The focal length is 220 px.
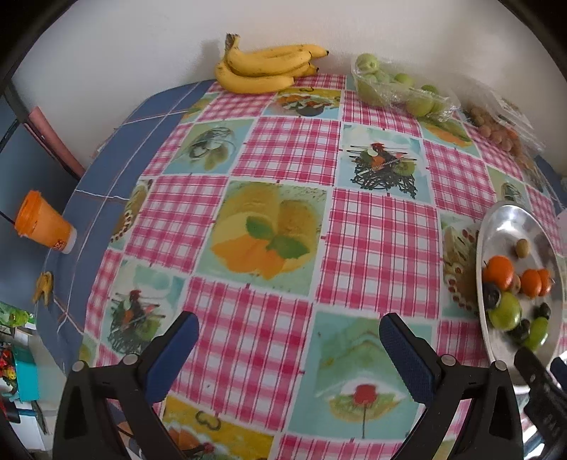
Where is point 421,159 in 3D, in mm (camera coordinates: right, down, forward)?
(182, -122, 237)

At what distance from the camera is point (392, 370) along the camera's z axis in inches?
6.08

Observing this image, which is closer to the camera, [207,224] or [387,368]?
[387,368]

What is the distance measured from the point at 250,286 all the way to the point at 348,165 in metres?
0.18

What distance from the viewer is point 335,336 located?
173 millimetres

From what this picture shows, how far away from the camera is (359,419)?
0.457 ft

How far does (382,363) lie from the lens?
158 millimetres

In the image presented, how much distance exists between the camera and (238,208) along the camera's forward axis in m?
0.23

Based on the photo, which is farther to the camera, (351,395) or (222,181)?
(222,181)

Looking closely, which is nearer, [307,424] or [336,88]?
[307,424]

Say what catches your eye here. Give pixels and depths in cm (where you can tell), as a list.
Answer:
- orange cup (44, 223)
- checked tablecloth (379, 244): 20.1 cm

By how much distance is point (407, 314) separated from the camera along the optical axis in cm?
17.3

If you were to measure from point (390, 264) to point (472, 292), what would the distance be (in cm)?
10.8

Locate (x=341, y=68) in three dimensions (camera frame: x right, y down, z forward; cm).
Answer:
(11.5, -38.3, 33.2)

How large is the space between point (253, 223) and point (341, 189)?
103 mm

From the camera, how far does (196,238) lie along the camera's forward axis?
226 mm

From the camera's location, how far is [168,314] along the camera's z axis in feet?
0.64

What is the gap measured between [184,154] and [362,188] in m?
0.26
